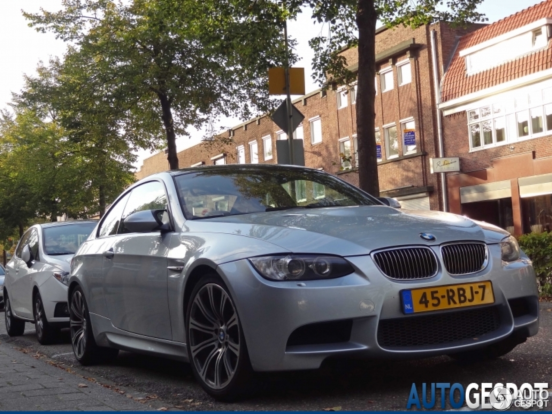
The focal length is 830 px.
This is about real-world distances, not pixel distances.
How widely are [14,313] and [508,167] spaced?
24.3 meters

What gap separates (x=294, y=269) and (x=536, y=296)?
1.65 meters

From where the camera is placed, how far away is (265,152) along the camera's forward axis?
51562 millimetres

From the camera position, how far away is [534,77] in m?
30.1

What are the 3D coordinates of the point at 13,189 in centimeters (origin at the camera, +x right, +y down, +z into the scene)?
(-1385, -94, 4356)

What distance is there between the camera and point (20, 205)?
143 ft

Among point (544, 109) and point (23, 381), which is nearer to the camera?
point (23, 381)

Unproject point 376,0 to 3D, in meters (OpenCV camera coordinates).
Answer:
(2.26, -4.65, 18.61)

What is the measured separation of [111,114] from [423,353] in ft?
82.4

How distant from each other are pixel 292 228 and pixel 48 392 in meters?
2.03

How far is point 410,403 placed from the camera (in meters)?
4.29

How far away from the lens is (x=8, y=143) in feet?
153

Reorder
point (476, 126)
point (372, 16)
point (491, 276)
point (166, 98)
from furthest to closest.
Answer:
1. point (476, 126)
2. point (166, 98)
3. point (372, 16)
4. point (491, 276)

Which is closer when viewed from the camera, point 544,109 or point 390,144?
point 544,109

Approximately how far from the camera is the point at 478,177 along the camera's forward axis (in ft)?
109

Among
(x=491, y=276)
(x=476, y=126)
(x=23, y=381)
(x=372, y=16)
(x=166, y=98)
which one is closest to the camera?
(x=491, y=276)

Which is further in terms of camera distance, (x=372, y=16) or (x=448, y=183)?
(x=448, y=183)

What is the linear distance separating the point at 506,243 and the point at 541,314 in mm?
4665

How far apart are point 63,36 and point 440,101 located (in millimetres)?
15510

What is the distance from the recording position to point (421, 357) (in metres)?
4.57

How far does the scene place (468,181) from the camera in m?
33.8

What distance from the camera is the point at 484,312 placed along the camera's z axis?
4.80m

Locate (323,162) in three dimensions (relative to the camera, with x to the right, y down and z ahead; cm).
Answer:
(253, -237, 4384)
